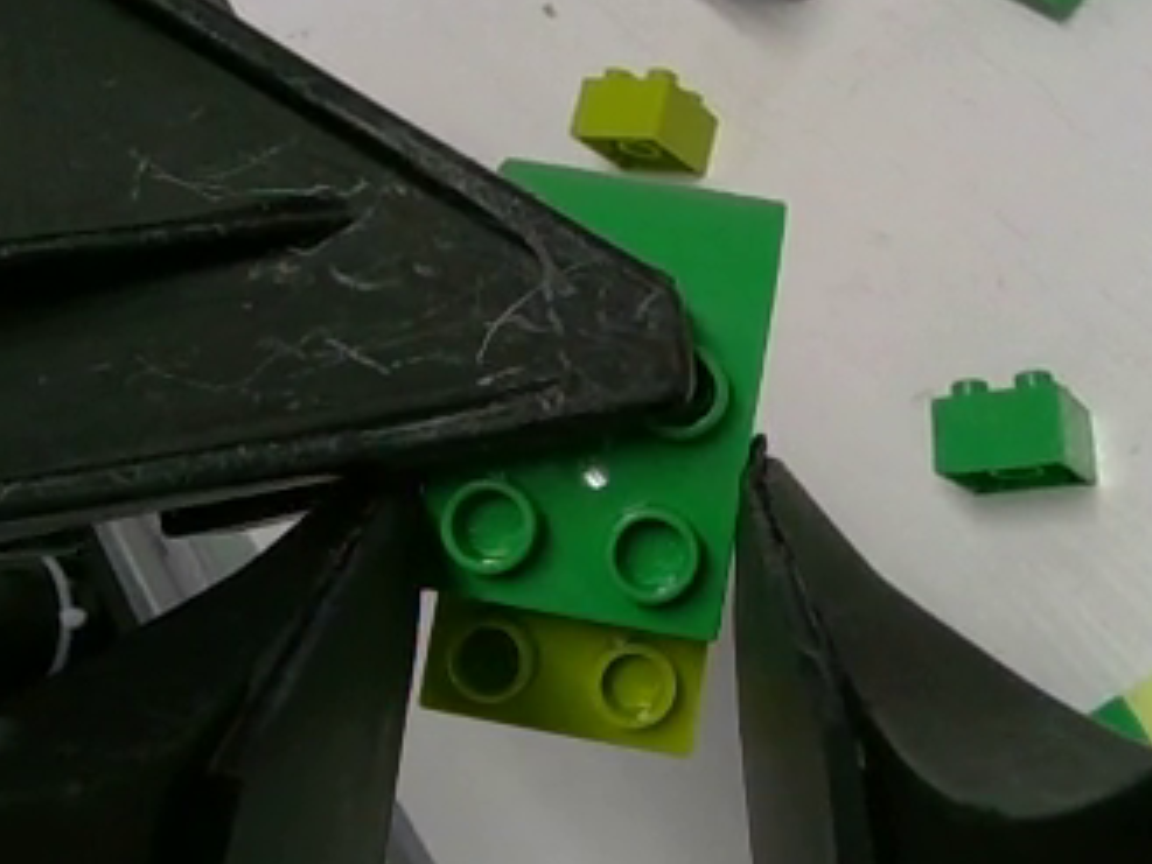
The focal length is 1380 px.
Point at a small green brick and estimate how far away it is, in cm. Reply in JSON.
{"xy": [649, 124], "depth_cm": 40.5}
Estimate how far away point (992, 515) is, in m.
0.354
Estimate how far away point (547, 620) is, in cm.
13.7
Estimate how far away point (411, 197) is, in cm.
12.7
